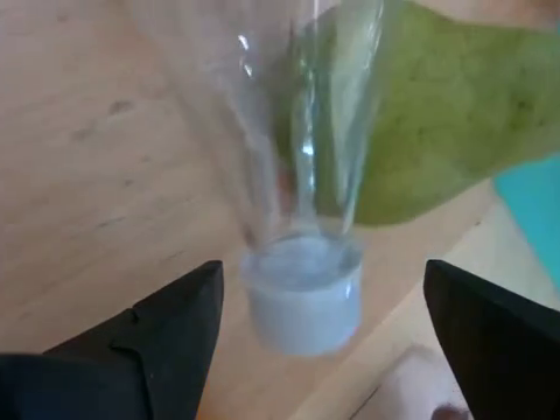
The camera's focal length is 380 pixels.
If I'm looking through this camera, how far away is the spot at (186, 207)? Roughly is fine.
~0.13 metres.
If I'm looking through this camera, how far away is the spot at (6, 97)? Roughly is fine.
~0.10 metres.
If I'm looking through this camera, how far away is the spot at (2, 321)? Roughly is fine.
~0.10 metres.
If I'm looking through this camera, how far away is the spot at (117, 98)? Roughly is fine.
~0.12 metres.
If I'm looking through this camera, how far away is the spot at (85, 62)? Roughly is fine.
~0.11 metres.
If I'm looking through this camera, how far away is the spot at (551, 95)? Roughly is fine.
~0.09 metres.
